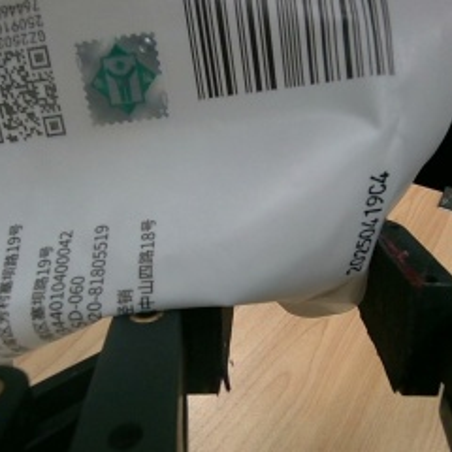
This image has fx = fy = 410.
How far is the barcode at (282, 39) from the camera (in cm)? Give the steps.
Actual size ≈ 3.3 cm
Endpoints: (191, 50), (391, 28)
Apparent size = sqrt((391 - 191)^2 + (50 - 28)^2) = 201 px
Depth = focal length * actual size / apparent size = 410 * 3.3 / 201 = 6.7 cm
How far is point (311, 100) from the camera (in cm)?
6.8
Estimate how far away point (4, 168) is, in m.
0.069
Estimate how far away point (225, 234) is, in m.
0.070
